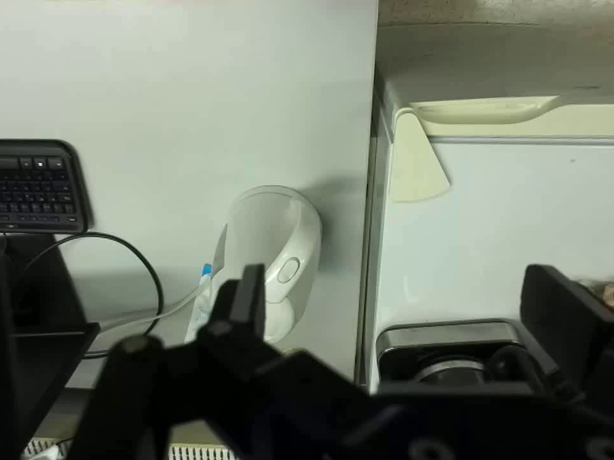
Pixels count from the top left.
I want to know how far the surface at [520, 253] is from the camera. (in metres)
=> 0.637 metres
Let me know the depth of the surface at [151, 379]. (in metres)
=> 0.097 metres
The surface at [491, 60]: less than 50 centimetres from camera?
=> no
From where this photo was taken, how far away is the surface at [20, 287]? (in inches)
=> 37.1 inches
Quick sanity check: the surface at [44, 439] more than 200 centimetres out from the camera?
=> no
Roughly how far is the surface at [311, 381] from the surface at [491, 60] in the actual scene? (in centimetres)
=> 82.0 centimetres
